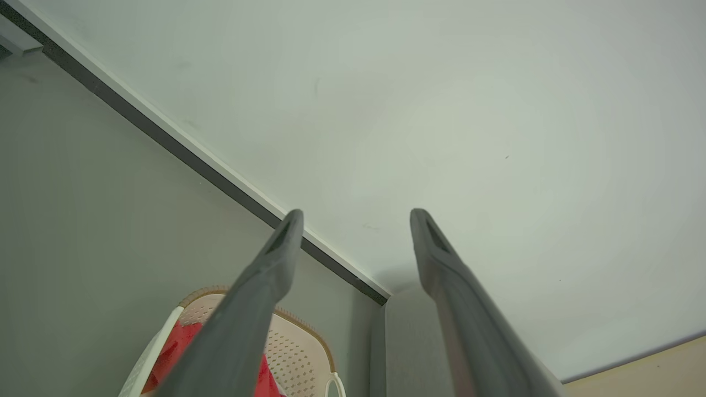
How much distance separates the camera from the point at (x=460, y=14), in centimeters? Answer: ~44.3 centimeters
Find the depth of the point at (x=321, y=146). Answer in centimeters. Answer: ~59.0 centimeters
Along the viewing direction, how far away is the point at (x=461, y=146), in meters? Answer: ~0.590 meters
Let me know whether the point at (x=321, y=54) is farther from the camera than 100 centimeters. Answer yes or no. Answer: no
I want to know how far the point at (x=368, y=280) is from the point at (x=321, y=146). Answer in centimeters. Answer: ~47.1 centimeters
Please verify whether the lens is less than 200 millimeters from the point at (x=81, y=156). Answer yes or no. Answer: no
